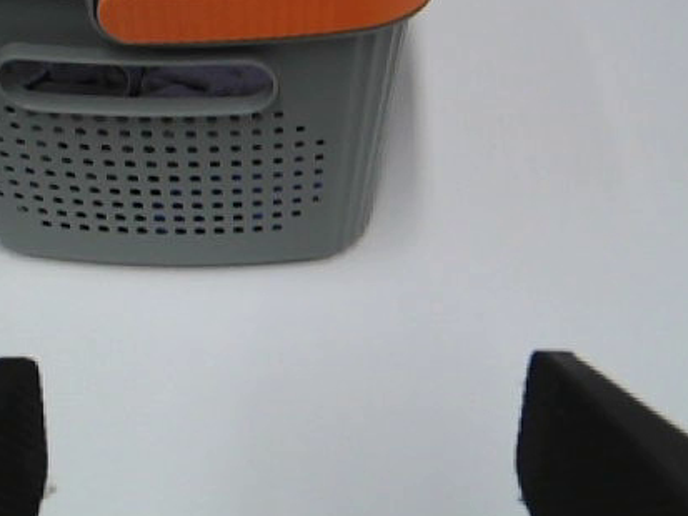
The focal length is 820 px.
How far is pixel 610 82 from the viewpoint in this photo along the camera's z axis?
0.60 metres

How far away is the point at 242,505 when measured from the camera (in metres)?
0.39

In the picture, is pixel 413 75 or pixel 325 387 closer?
pixel 325 387

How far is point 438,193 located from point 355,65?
0.580 feet

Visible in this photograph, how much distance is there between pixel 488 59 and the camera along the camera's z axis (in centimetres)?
60.4

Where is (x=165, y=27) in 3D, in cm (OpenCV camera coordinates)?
(-7.0, -9.0, 31.3)

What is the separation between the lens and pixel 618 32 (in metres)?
0.64

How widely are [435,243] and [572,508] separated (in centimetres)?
38.6

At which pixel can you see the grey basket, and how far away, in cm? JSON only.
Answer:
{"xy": [167, 175], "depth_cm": 39.4}

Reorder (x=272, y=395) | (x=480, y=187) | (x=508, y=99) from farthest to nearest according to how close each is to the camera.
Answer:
(x=508, y=99)
(x=480, y=187)
(x=272, y=395)

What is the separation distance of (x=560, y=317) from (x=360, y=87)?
0.18 meters

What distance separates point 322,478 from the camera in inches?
15.63

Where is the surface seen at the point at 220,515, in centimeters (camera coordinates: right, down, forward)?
(-5.7, 11.7, 38.2)

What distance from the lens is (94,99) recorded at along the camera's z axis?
353 mm

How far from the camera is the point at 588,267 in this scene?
19.23 inches

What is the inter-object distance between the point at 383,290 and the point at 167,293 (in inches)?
4.77

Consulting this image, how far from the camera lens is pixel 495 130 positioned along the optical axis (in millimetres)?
556

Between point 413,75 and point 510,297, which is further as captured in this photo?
point 413,75
